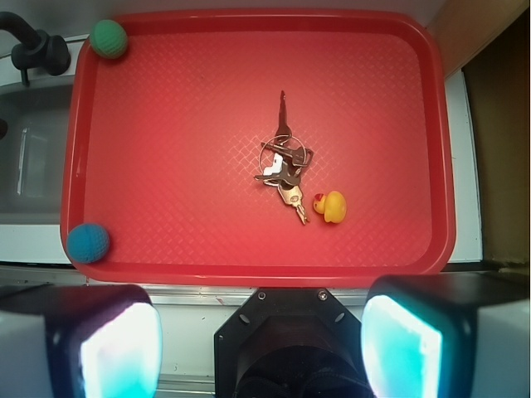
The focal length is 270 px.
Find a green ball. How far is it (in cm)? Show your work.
Position in the image: (109, 38)
Edge pixels: (94, 25), (123, 54)
Apparent span = √((123 − 94)² + (54 − 25)²) = 41 px
True span ≈ 5.1 cm
Distance from the camera = focal length × true span ÷ apparent span = 270 × 5.1 ÷ 41 = 33.6 cm
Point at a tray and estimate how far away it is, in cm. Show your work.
Position in the image: (415, 124)
Edge pixels: (67, 146), (450, 150)
Apparent span = √((450 − 67)² + (150 − 146)²) = 383 px
True span ≈ 44.5 cm
Distance from the camera = focal length × true span ÷ apparent span = 270 × 44.5 ÷ 383 = 31.4 cm
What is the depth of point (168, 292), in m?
0.306
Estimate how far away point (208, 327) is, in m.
0.303
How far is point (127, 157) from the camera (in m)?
0.321
